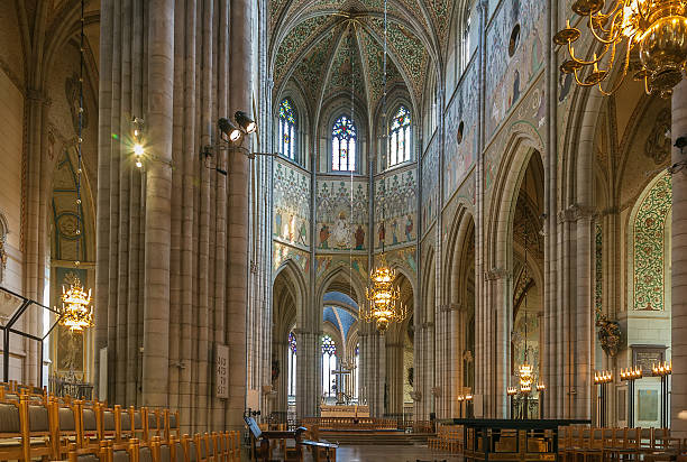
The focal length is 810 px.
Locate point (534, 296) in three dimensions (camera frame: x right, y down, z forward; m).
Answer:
(9.09, 3.12, 38.47)

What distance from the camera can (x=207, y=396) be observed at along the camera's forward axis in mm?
13352

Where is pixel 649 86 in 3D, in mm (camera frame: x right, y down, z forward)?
(3131, -1476, 8289)

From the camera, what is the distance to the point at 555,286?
56.6 ft

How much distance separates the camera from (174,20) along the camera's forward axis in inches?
536

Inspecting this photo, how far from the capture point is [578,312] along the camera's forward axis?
16578 mm

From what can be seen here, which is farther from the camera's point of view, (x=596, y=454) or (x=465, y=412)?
(x=465, y=412)

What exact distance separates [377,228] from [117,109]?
1067 inches

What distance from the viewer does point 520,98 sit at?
68.3 ft

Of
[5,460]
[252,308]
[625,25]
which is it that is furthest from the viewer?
[252,308]

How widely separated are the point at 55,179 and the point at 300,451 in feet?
54.2

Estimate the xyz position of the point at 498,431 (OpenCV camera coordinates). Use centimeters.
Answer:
(217, 279, 1129)

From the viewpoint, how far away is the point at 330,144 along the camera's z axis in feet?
135

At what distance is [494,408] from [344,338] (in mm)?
34961

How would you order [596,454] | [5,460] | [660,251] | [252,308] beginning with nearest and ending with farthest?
[5,460] → [596,454] → [660,251] → [252,308]

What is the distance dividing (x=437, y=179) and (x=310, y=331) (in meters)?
11.1

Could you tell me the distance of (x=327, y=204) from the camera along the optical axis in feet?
132

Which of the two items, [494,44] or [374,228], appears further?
[374,228]

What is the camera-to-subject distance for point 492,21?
967 inches

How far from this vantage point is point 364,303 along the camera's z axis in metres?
40.8

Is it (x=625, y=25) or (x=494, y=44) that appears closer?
(x=625, y=25)

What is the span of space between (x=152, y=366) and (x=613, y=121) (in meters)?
15.9

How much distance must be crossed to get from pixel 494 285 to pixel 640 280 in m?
4.12
